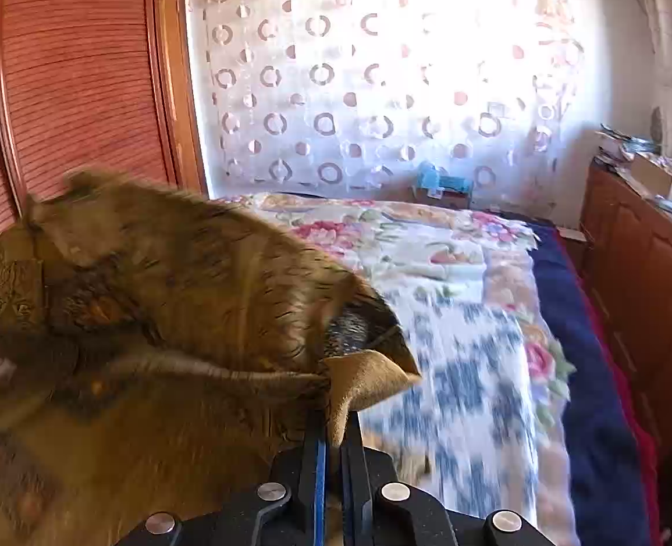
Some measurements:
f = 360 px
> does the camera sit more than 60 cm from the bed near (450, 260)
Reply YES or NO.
YES
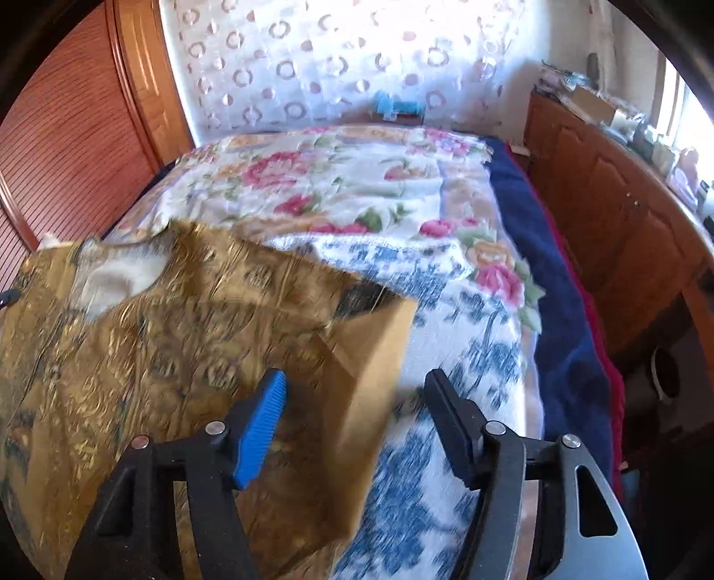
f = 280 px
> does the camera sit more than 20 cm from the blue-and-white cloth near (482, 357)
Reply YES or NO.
NO
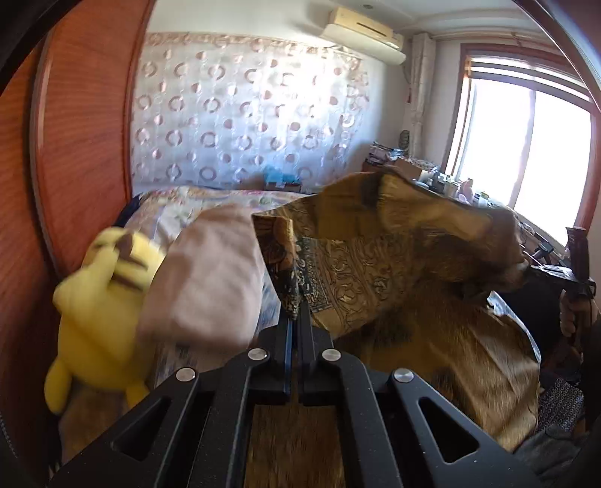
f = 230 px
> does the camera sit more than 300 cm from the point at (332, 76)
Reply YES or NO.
NO
